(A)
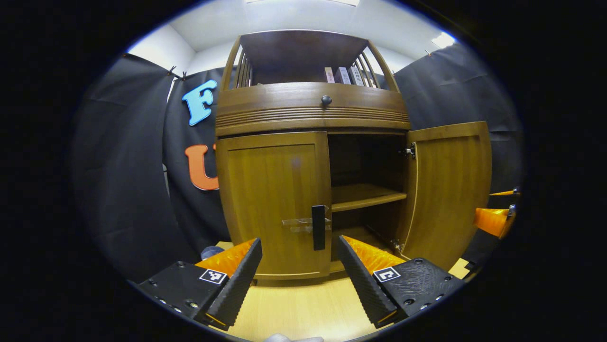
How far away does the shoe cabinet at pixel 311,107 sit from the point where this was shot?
32 cm from the camera.
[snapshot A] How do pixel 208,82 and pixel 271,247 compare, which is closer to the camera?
It's pixel 271,247.
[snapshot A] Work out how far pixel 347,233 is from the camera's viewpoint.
Roughly 64 cm.
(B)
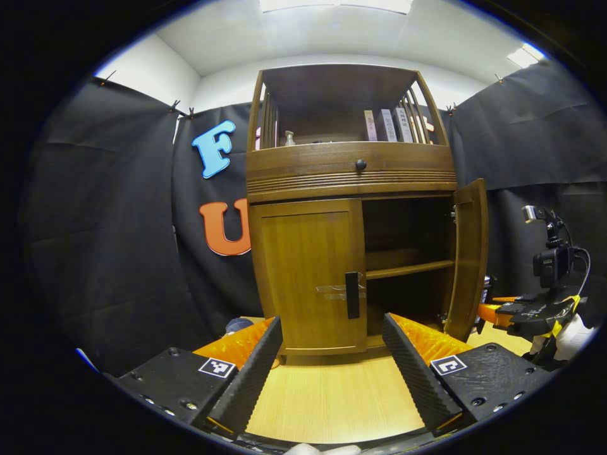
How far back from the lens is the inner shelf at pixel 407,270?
About 44 cm from the camera.
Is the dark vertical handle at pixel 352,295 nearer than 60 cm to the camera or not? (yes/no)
Yes
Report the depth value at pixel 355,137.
Around 77 cm.
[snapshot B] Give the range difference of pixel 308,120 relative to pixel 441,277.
Looks like 27 cm.
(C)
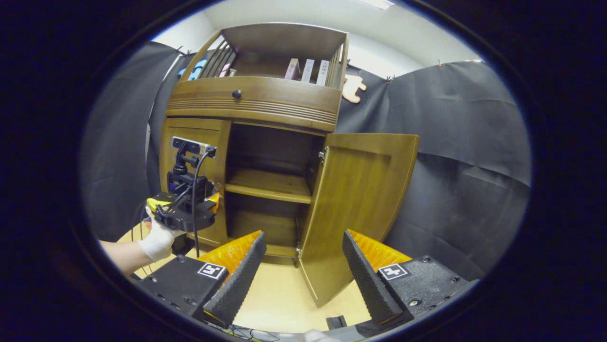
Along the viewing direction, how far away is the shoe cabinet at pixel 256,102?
I'd estimate 36 cm.
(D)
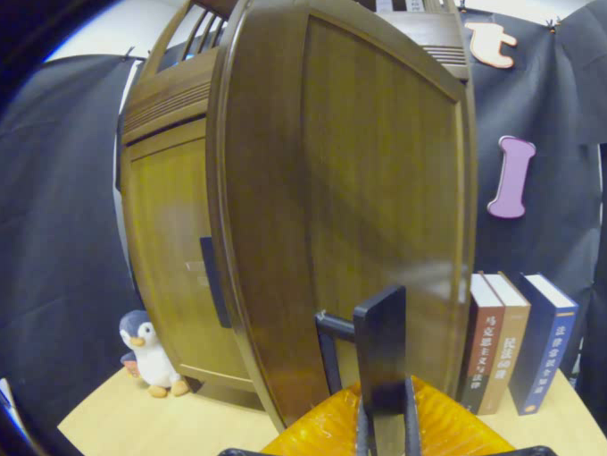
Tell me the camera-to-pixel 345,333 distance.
Roughly 13 cm.
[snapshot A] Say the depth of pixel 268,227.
Pixel 268,227 sits about 35 cm away.
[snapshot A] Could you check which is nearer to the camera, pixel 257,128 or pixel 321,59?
That would be pixel 257,128.
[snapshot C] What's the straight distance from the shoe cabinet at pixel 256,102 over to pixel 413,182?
Roughly 84 cm in a straight line.
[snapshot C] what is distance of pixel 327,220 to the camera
Pixel 327,220 sits about 35 cm away.
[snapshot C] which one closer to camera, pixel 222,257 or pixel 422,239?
I'd say pixel 222,257.
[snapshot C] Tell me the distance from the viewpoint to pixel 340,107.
It's about 91 cm away.
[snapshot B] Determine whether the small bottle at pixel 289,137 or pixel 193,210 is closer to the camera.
It's the small bottle at pixel 289,137.
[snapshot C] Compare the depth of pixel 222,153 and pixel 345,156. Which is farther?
Pixel 222,153 is farther.
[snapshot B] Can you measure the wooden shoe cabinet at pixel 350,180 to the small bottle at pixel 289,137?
My estimate is 46 cm.
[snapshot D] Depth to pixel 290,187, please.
It's 13 cm away.
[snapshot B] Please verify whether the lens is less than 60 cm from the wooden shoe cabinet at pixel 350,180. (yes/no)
Yes
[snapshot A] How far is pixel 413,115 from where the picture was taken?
I'd estimate 81 cm.
